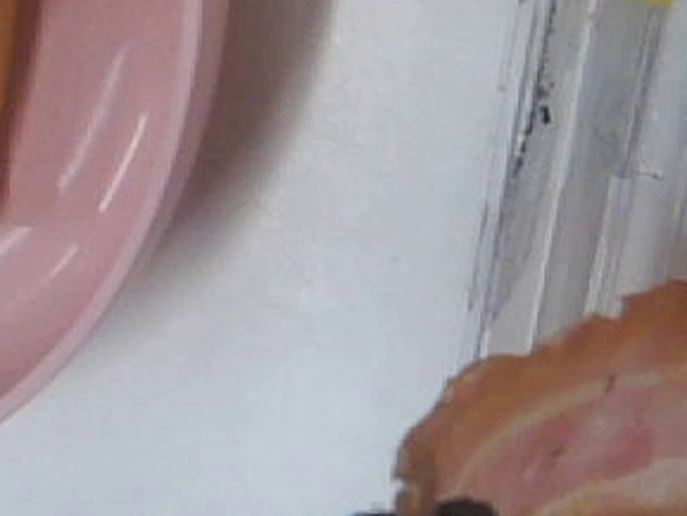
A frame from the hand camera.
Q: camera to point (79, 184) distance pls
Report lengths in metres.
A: 0.221 metres
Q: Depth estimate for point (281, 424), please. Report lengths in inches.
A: 9.2 inches
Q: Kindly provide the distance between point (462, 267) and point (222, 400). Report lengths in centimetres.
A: 5.6 centimetres
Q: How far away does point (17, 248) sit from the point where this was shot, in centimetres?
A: 22.8 centimetres
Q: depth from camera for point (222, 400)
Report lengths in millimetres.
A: 235 millimetres
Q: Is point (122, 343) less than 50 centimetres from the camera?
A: yes
